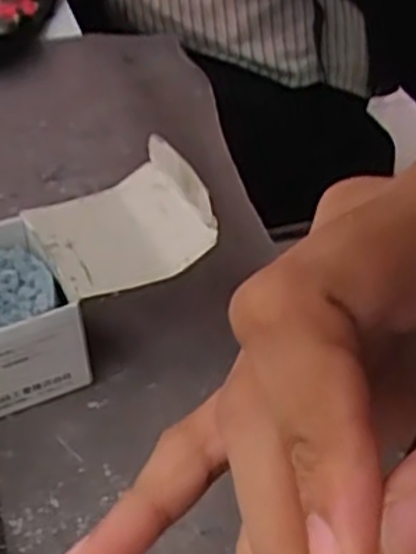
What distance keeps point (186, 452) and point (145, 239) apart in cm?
11.9

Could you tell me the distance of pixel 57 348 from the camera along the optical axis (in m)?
0.25

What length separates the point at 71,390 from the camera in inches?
10.52

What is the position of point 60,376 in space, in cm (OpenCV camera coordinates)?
(-4.8, 3.2, 26.1)

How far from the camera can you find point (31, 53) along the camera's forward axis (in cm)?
45.6

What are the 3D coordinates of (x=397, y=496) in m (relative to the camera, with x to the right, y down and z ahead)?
(0.028, 0.033, 0.117)

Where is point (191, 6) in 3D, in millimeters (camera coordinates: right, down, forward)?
(-16, -267, 878)

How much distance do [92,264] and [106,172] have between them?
0.375 feet

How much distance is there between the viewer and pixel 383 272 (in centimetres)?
12.6

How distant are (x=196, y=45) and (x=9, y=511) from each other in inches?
28.19

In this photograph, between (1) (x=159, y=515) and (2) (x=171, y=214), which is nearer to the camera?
(1) (x=159, y=515)

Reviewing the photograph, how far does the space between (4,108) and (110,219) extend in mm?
155

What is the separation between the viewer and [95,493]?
0.23 m

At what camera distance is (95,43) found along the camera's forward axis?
0.47 metres

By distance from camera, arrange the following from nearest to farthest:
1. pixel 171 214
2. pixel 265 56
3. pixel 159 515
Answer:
pixel 159 515
pixel 171 214
pixel 265 56

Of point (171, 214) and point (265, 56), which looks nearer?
point (171, 214)

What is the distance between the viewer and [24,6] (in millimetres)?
516

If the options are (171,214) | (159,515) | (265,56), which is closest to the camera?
(159,515)

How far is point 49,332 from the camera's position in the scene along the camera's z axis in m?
0.25

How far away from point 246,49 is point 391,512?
0.81 m

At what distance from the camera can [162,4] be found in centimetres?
89.7

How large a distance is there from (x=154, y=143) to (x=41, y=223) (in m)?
0.05
